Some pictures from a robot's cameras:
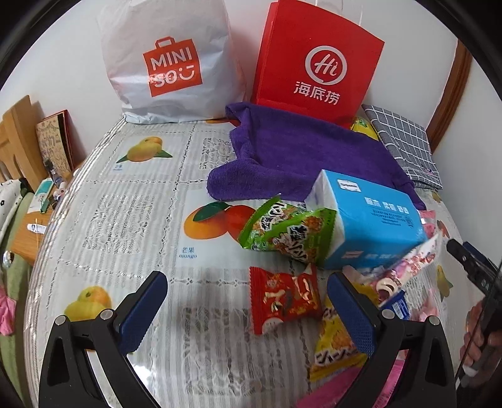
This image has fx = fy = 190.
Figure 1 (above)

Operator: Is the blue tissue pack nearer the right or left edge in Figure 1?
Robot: right
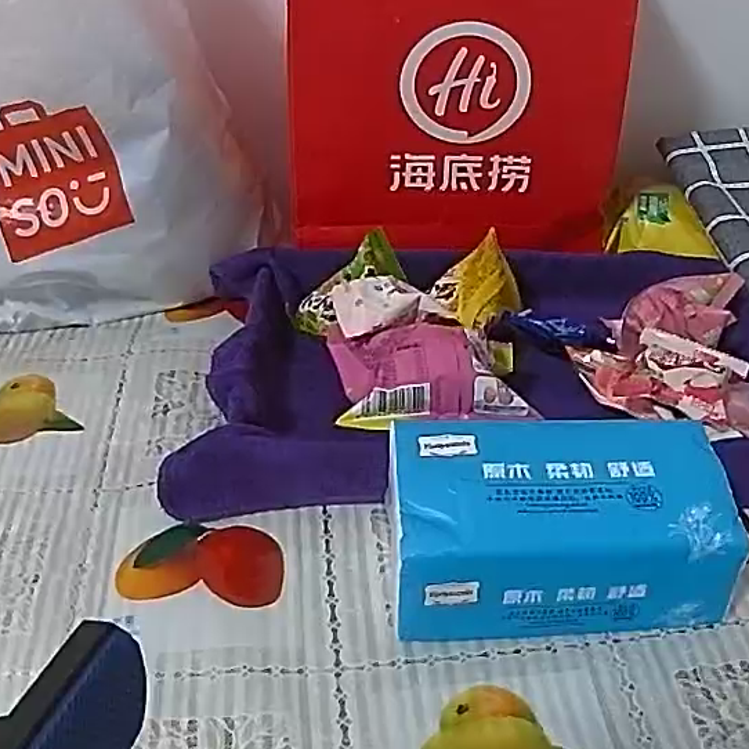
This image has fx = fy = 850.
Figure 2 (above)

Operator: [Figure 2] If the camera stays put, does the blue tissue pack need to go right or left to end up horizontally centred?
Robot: left
